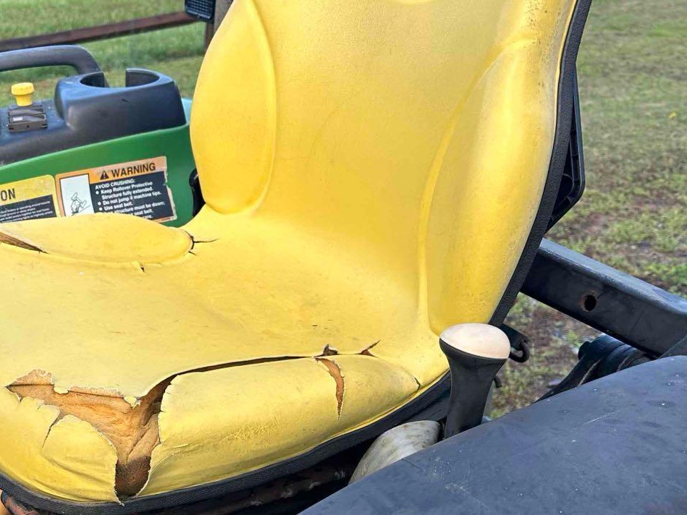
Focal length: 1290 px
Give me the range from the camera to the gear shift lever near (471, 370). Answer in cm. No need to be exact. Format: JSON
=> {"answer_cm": 83}
